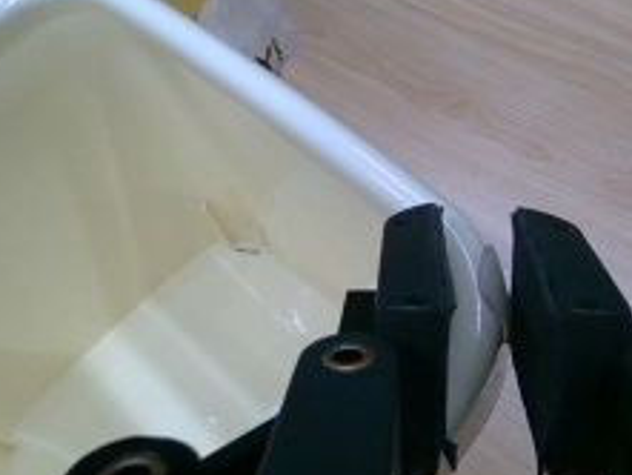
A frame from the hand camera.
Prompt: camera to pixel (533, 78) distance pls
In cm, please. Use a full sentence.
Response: The z-distance from the camera to pixel (533, 78) is 32.3 centimetres.

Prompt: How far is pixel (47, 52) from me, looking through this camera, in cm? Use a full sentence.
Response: The distance between the lens and pixel (47, 52) is 18.7 centimetres.

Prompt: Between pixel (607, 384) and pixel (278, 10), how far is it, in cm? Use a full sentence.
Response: A straight line from pixel (278, 10) to pixel (607, 384) would be 25.3 centimetres long.

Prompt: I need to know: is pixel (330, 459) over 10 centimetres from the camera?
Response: no

